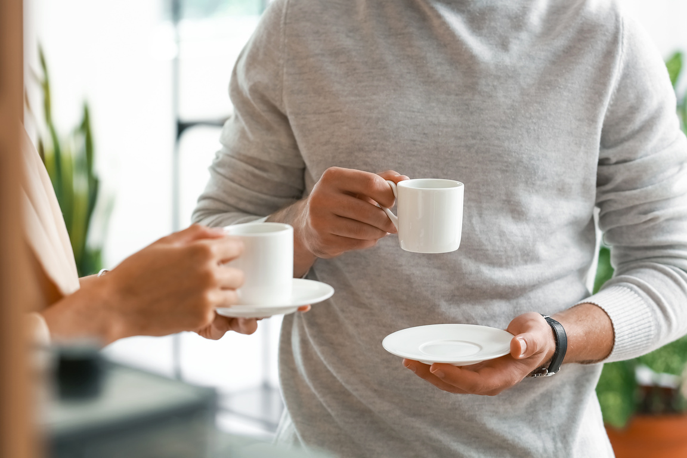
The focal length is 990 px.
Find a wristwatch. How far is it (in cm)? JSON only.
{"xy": [557, 352], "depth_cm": 115.5}
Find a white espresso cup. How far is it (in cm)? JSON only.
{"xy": [428, 214], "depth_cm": 102.9}
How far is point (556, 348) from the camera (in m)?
1.155
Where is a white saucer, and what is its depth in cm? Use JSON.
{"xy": [449, 343], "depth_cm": 108.6}
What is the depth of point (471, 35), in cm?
125.8
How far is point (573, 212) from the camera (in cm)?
126.4
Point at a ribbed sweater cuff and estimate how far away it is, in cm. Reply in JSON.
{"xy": [626, 321], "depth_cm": 121.9}
